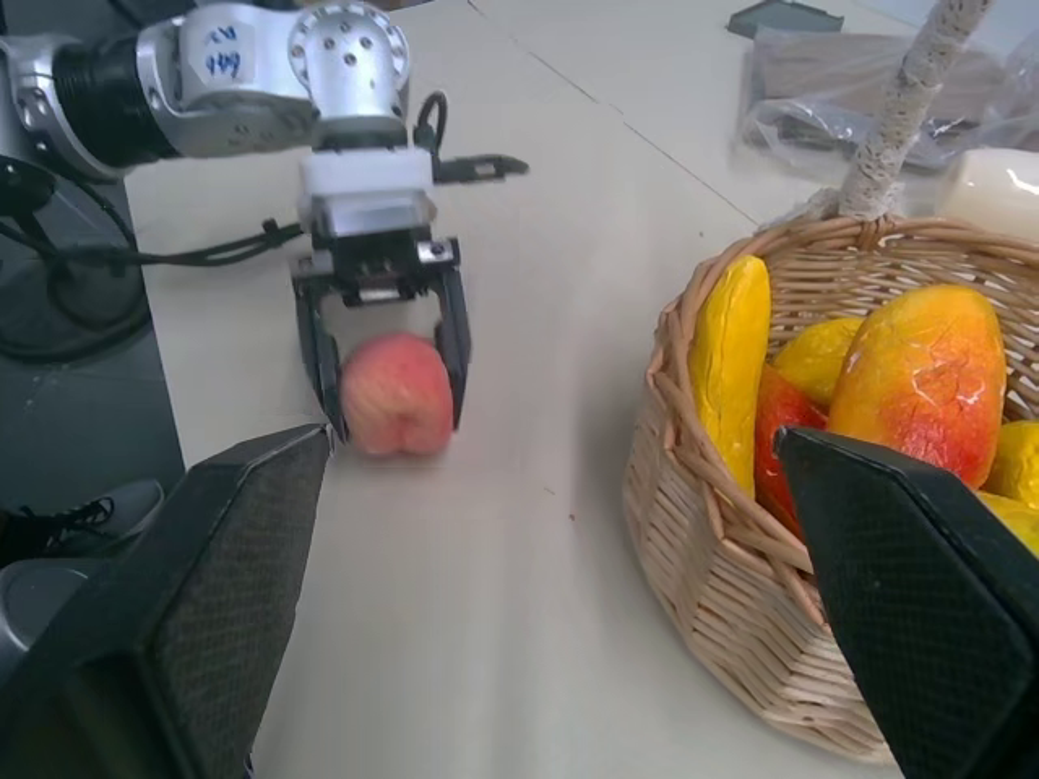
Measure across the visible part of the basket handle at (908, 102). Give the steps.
True size ≈ 1.7 cm
Endpoints: (884, 91), (925, 111)
Size in pixels = √((925 − 884)² + (111 − 91)²) = 46 px
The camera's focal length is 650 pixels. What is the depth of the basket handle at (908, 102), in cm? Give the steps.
Depth = focal length × true size ÷ size in pixels = 650 × 1.7 ÷ 46 = 24.0 cm
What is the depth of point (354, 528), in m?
0.287
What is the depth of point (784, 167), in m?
0.484
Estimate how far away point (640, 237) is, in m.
0.425
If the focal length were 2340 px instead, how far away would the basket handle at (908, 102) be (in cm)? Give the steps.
Depth = focal length × true size ÷ size in pixels = 2340 × 1.7 ÷ 46 = 86.5 cm
